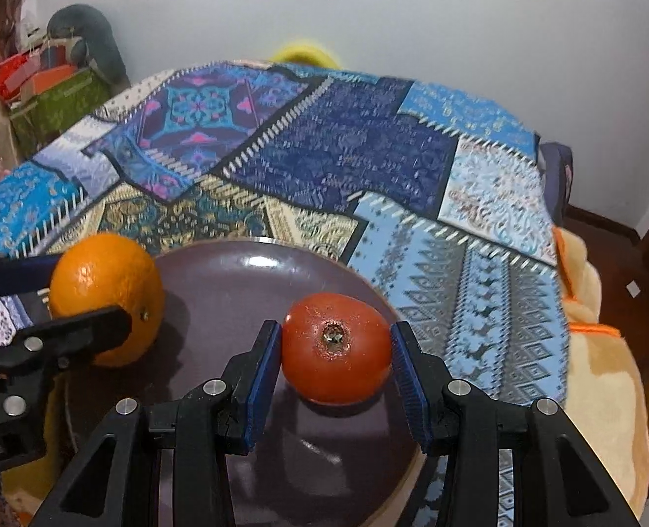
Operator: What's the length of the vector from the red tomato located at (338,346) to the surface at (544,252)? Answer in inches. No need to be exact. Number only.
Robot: 9
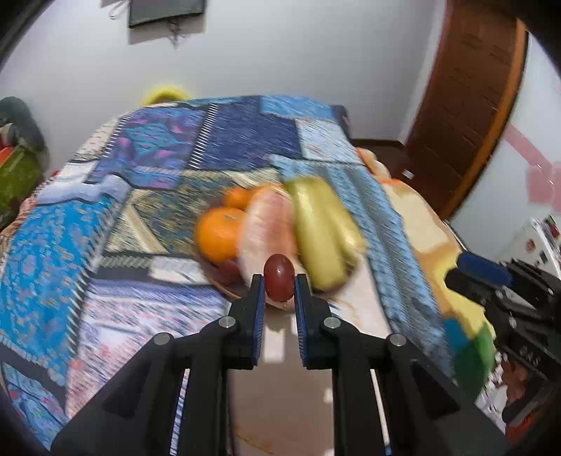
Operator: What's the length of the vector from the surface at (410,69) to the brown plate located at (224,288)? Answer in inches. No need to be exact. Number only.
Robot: 84
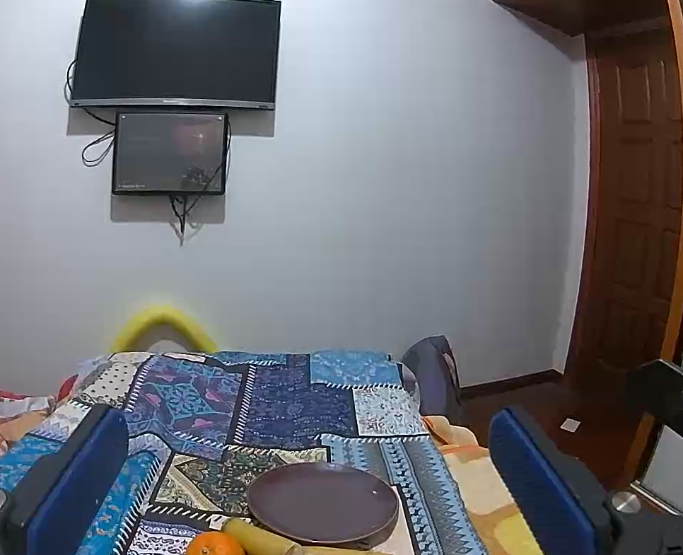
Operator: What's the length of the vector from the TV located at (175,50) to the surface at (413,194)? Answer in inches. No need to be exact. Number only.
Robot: 43
